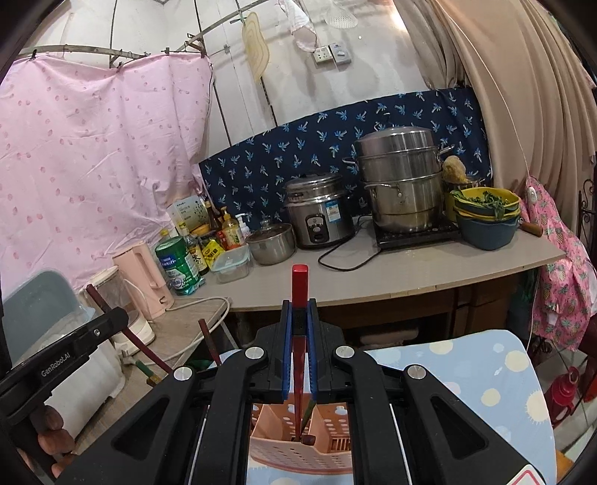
- what depth is the point at [280, 68] at
In centimeters, please. Reply in plain English.
- Somewhere near 91.6 cm.
- What depth would a depth sensor at the camera report for the point at [163, 248] in centimeters? Reply in plain English.
- It's 72.7 cm away.
- How far into the scene is the point at [151, 337], counting from the camera in centimeters? Reply in plain English.
- Roughly 50.0 cm.
- Which is farther away in this picture, the point at [267, 180] or the point at [480, 363]? Reply in plain English.
- Farther: the point at [267, 180]
- Find which of the point at [358, 187] and the point at [144, 317] lies farther from the camera. Reply in plain English.
- My answer is the point at [358, 187].
